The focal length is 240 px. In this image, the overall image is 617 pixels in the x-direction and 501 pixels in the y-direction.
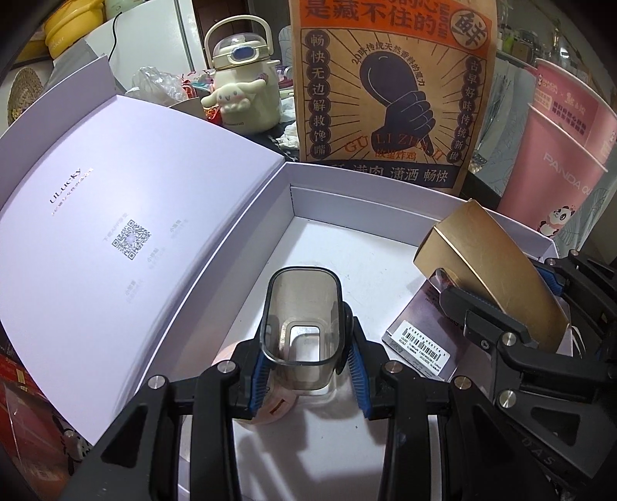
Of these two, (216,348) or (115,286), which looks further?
(216,348)

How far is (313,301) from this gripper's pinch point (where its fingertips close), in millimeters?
26

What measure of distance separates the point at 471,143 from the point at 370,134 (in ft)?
0.301

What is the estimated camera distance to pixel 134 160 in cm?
12.0

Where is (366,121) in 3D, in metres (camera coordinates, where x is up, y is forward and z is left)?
(0.099, 0.143, -0.042)

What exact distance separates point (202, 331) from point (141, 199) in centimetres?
8.7

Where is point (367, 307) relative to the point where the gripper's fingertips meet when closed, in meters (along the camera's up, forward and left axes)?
(0.003, 0.023, -0.040)

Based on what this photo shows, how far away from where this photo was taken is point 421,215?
15.3 centimetres

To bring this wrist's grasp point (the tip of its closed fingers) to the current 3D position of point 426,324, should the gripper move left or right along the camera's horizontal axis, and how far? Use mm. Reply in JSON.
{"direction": "right", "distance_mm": 71}

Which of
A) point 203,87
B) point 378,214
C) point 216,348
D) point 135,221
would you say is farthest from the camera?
point 203,87

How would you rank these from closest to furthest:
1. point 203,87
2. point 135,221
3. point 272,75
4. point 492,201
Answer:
point 135,221, point 492,201, point 272,75, point 203,87

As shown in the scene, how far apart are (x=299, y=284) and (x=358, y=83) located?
0.134 metres

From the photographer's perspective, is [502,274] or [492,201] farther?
[492,201]

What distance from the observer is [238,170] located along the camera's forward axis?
0.144 meters

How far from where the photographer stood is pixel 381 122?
0.469 feet

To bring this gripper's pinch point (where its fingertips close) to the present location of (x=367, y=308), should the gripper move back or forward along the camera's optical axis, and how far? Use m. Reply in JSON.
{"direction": "forward", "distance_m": 0.022}

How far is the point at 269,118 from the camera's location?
29.7cm

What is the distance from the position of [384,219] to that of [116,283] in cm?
18.0

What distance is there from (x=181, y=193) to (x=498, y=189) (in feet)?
2.503

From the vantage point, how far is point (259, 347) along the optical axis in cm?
8.6

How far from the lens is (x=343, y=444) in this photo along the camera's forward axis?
0.105 m

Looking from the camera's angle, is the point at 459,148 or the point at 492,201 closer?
the point at 459,148

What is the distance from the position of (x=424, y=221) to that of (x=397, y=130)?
71 mm

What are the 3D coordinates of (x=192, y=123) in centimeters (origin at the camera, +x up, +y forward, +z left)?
(10.9, 14.9, 9.2)

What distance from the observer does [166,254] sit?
0.107m

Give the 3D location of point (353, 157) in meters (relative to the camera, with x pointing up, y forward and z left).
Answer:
(0.080, 0.168, -0.035)

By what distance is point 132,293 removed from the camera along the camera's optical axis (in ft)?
0.308
